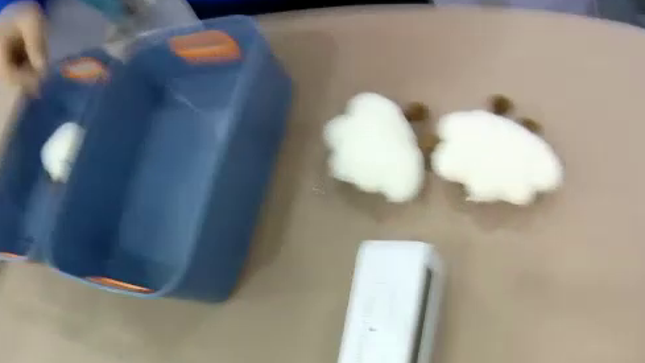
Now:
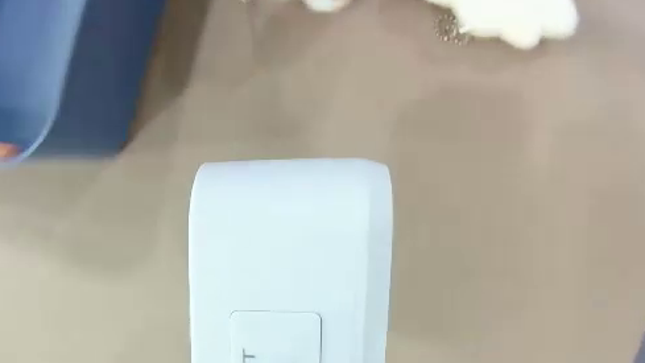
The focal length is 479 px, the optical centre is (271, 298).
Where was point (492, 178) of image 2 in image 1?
[504, 310]
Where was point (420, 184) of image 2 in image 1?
[449, 319]
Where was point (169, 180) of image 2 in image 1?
[265, 321]
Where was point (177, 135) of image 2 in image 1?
[272, 288]
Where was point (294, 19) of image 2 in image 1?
[356, 200]
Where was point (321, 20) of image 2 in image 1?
[375, 200]
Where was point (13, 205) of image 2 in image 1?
[140, 334]
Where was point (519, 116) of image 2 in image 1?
[522, 260]
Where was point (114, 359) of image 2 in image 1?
out of view
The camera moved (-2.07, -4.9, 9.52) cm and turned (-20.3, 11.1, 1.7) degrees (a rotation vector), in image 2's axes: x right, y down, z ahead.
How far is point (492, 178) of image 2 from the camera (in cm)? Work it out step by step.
In image 1: (504, 310)
Lens distortion: too large to triangulate
Estimated depth ~ 26.2 cm
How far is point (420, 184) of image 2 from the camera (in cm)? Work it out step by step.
In image 1: (449, 319)
Lens distortion: too large to triangulate
Estimated depth ~ 27.5 cm
